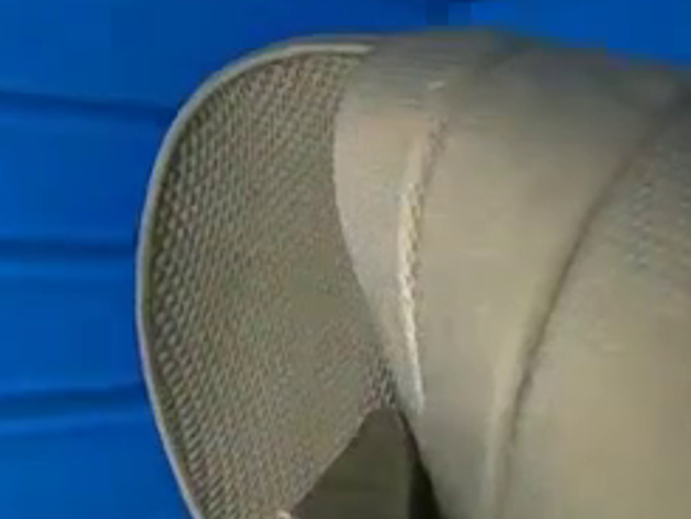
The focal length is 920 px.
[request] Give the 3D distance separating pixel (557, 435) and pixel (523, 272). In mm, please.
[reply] 15 mm
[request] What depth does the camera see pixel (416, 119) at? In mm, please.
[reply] 104 mm
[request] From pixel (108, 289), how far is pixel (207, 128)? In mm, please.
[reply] 70 mm
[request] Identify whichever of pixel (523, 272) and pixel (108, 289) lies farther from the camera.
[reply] Pixel (108, 289)
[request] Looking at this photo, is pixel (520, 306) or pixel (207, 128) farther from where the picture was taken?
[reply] Pixel (207, 128)
